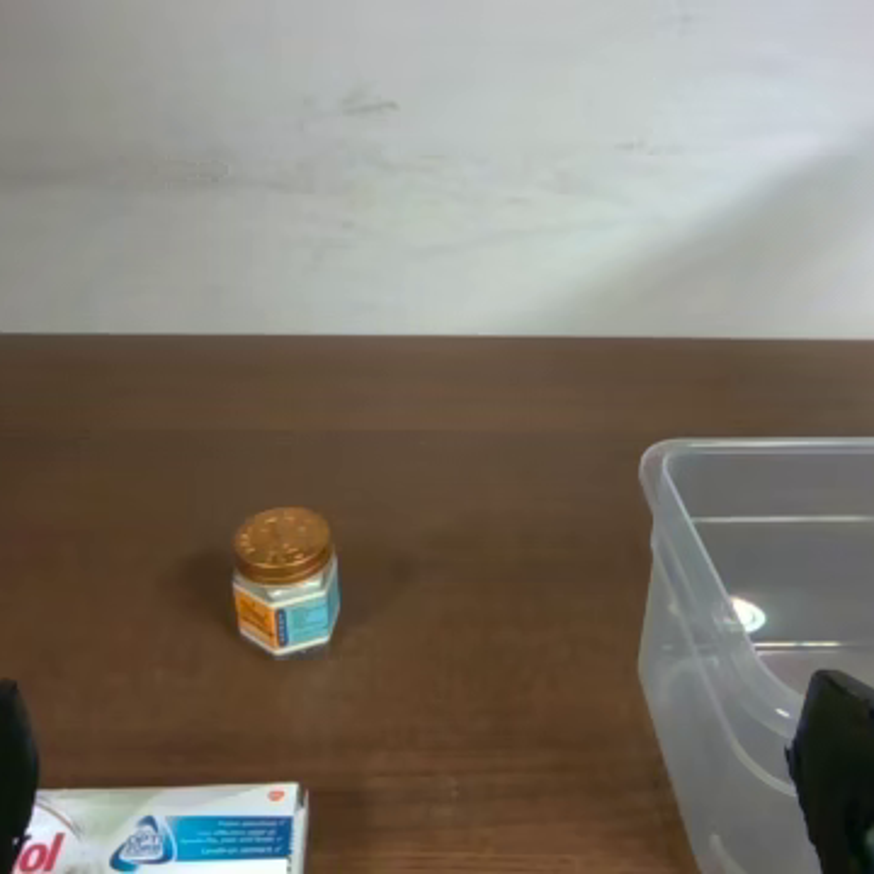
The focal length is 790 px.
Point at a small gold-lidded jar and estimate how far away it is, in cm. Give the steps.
Pixel: (282, 545)
Endpoints: (286, 508), (286, 654)
Size in pixels = 654 − 508 = 146 px
True size ≈ 6.1 cm
Depth = focal length × true size ÷ size in pixels = 790 × 6.1 ÷ 146 = 33.0 cm
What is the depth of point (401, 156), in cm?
57.2
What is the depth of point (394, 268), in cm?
61.4
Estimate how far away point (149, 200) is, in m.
0.585
